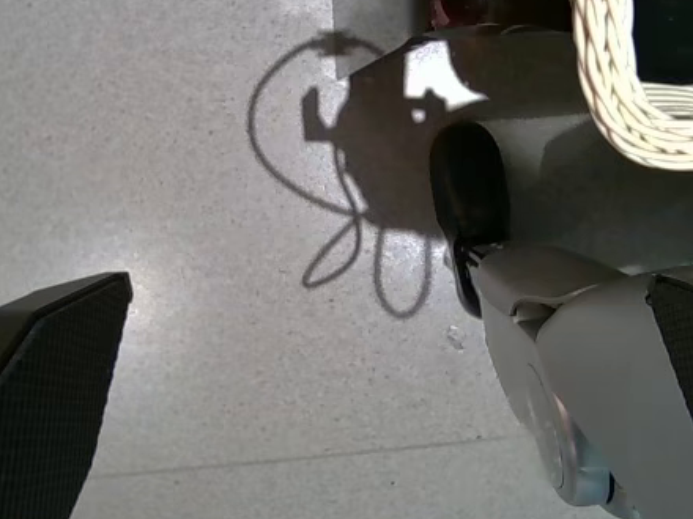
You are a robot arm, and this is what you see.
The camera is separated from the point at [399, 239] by 54.2 centimeters.
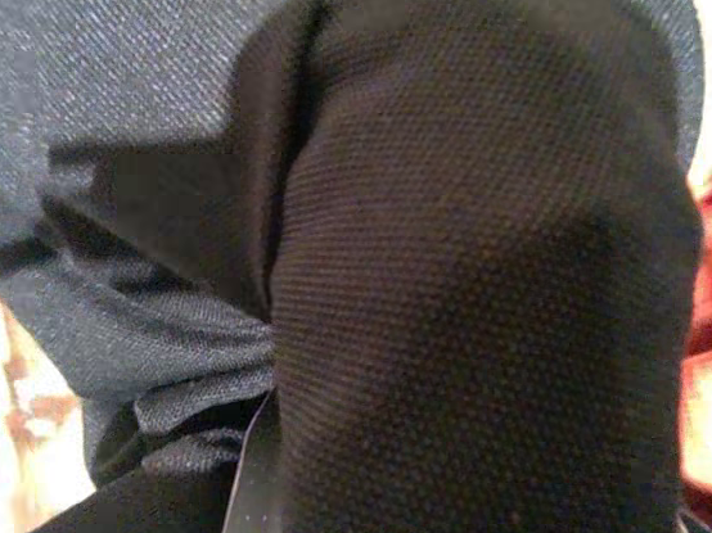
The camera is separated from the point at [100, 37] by 8.7 centimeters.
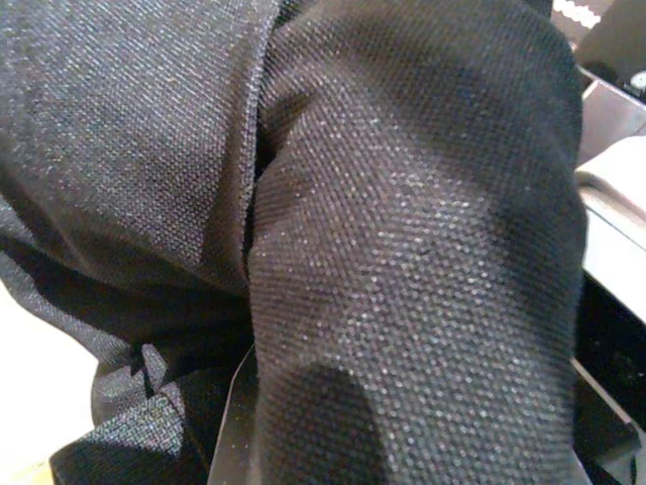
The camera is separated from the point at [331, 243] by 7.0 centimeters.
